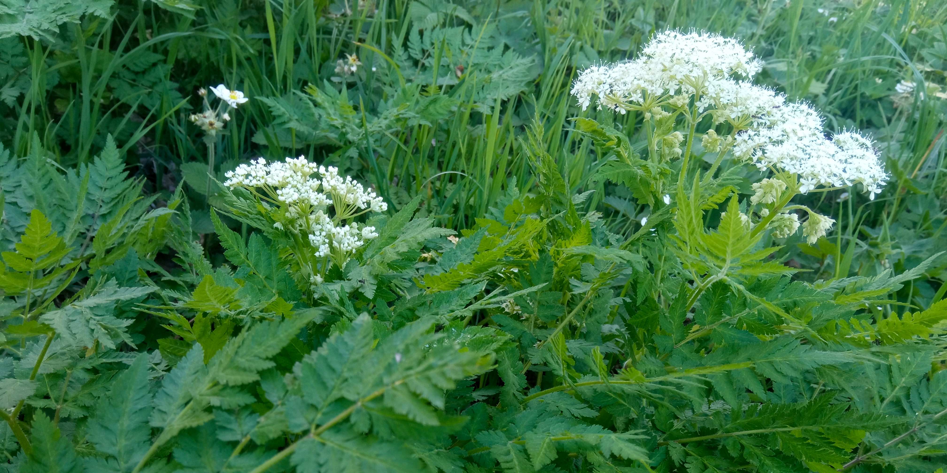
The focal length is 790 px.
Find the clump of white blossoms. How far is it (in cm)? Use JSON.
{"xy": [734, 122], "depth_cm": 30.4}
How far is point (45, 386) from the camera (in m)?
0.238
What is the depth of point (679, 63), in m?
0.291
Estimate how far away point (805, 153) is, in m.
0.290
